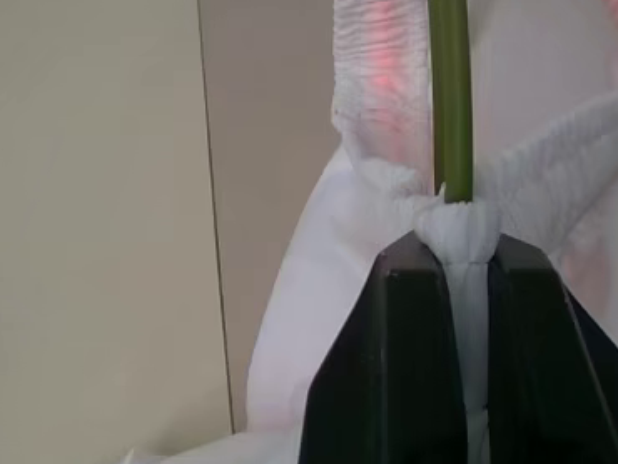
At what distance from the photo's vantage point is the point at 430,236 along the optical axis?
0.261 feet

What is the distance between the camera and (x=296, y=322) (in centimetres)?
26.1

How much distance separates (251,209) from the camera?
0.33 metres

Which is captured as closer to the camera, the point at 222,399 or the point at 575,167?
the point at 575,167

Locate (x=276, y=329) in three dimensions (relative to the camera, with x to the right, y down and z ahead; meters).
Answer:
(-0.013, 0.040, 0.271)

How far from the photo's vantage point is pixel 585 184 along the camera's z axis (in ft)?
0.32

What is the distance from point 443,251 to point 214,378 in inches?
9.50

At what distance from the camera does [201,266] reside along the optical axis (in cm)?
33.1

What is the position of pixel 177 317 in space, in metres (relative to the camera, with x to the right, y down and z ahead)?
(-0.062, 0.042, 0.328)

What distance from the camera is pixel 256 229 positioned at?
1.047 feet

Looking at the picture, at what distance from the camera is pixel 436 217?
0.259ft

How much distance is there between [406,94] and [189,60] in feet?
0.96

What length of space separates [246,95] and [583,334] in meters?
0.30

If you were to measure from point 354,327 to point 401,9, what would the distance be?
70mm

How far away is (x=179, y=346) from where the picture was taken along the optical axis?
322 mm

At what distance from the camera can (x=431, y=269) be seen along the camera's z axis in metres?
0.07

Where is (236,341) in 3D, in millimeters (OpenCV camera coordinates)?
(-32, 49, 304)

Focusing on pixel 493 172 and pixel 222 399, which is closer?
pixel 493 172

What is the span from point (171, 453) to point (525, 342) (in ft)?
0.87

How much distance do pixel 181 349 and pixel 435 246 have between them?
25.8 centimetres
